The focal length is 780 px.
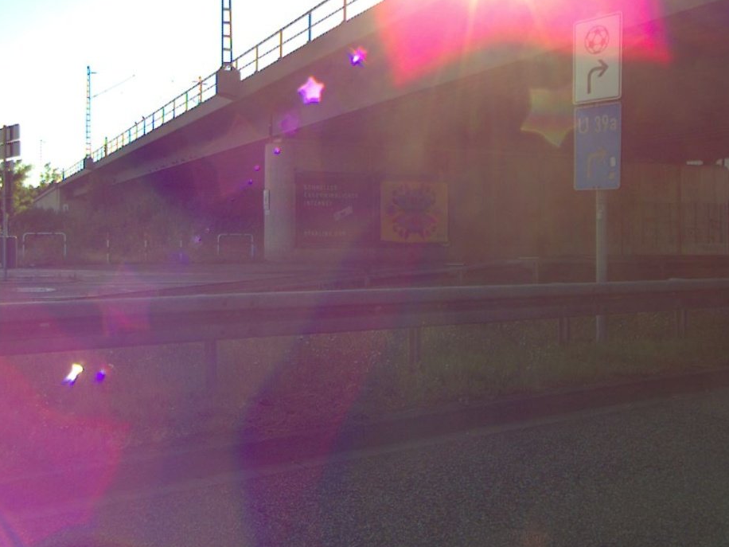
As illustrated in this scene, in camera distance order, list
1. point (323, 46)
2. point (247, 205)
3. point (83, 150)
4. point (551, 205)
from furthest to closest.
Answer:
1. point (247, 205)
2. point (83, 150)
3. point (551, 205)
4. point (323, 46)

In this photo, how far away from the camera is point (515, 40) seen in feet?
59.7

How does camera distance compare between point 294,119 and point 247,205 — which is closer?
point 294,119

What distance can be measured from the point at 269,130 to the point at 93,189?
132ft

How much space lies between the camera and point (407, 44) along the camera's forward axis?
881 inches

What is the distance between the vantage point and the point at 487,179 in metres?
36.4

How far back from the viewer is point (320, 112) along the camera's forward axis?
26990mm

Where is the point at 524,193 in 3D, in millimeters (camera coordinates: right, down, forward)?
(7123, -3579, 37652)

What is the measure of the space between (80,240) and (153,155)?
22.9 meters

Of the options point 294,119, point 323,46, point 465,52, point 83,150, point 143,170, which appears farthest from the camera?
point 83,150

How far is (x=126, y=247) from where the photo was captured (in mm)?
29366

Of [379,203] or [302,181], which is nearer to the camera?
[302,181]

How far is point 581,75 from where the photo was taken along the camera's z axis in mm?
9207

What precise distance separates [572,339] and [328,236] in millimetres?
23707

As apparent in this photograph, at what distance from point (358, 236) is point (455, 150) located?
6.34 metres

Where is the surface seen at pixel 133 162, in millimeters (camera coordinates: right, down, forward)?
(-18179, -8311, 59545)

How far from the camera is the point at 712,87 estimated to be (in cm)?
2360

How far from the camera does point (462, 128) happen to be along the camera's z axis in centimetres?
3258

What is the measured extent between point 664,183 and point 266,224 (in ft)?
75.7

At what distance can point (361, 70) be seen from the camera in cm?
2491

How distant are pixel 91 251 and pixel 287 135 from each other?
881cm

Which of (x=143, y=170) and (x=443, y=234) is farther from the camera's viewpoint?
(x=143, y=170)

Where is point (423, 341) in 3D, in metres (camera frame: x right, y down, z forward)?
(0.55, 0.62, 7.91)
